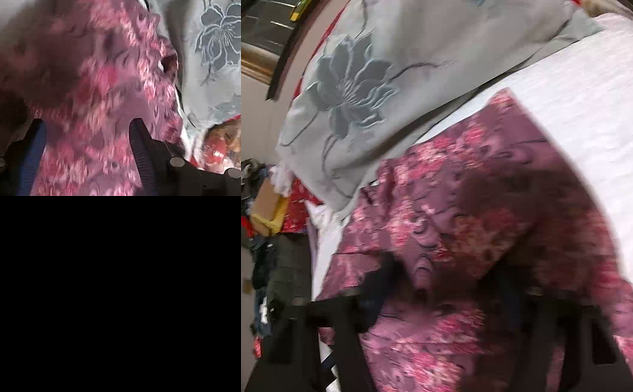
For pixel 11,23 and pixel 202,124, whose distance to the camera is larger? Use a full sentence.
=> When pixel 11,23 and pixel 202,124 are compared by camera distance, the farther is pixel 202,124.
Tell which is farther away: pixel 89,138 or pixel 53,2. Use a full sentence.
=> Given pixel 89,138 and pixel 53,2, the farther one from the lens is pixel 89,138.
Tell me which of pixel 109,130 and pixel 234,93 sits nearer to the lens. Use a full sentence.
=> Comparing how far pixel 109,130 and pixel 234,93 are from the camera, the nearer is pixel 109,130.
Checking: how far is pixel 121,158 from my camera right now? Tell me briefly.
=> The image puts pixel 121,158 at a depth of 8.7 inches.
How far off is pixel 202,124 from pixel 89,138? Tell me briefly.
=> As the crow flies, pixel 89,138 to pixel 202,124 is 20.3 inches.
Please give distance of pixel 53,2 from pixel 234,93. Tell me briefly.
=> The distance separating pixel 53,2 and pixel 234,93 is roughly 19.9 inches.
